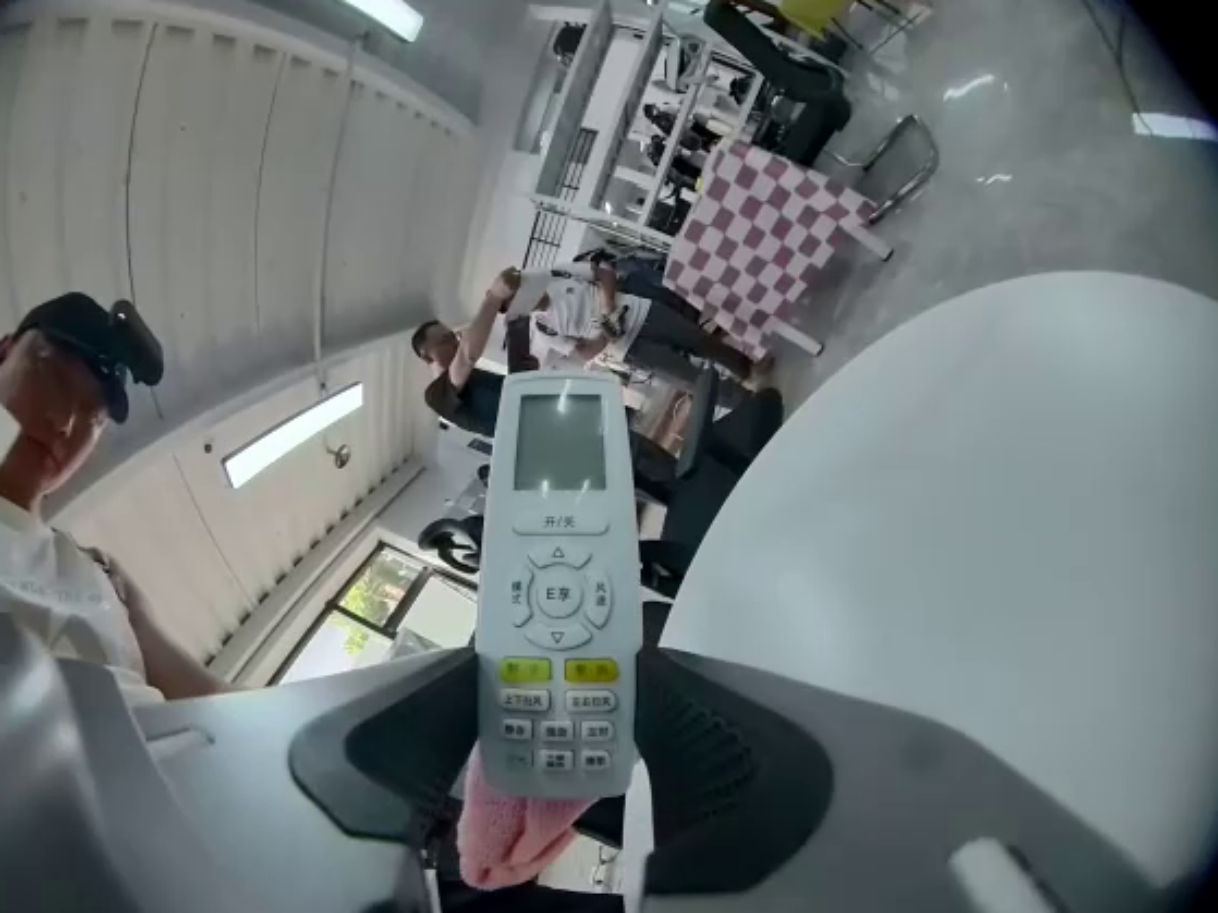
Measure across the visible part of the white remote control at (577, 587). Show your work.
Physical size ~ 4.8 cm
Edge pixels: (481, 586), (640, 589)
Size in the image = sqrt((640 - 481)**2 + (589 - 586)**2) = 159 px
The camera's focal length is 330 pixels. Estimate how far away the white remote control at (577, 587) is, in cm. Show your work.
Depth = focal length * physical size / size in the image = 330 * 4.8 / 159 = 10.0 cm
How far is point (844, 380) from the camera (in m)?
0.203
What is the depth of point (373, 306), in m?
2.381
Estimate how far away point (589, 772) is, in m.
0.076
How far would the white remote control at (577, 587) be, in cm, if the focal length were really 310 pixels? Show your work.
Depth = focal length * physical size / size in the image = 310 * 4.8 / 159 = 9.4 cm
